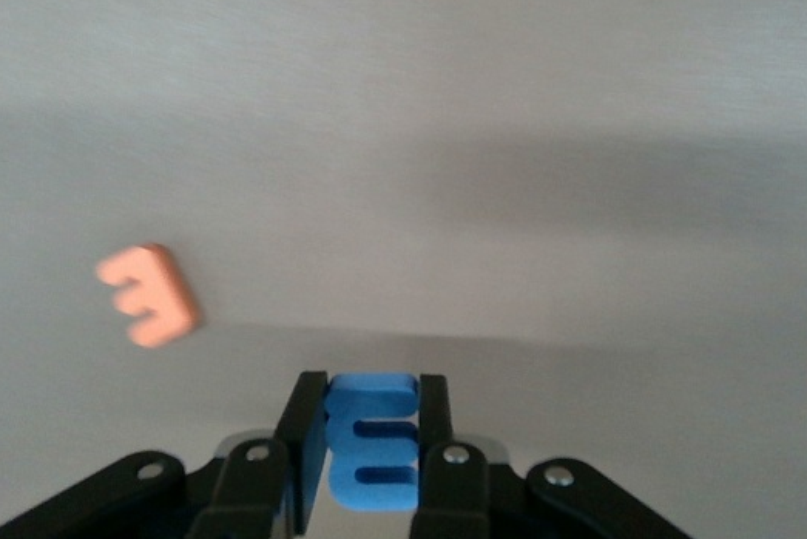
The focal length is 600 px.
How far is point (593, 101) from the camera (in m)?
0.187
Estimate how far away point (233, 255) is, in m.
0.202
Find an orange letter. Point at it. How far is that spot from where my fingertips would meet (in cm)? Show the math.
Where the fingertips would meet: pixel (371, 425), depth ≈ 16.4 cm
Orange letter: pixel (150, 295), depth ≈ 19.8 cm
Ahead = object depth - fingertip depth = 19.8 - 16.4 = 3.4 cm
Right of the fingertips ≈ -7.6 cm
Down from the fingertips ≈ -3.0 cm
Total distance = √(ahead² + right² + down²) = √(3.4² + (-7.6)² + (-3.0)²) = 8.8 cm
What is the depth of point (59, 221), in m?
0.205
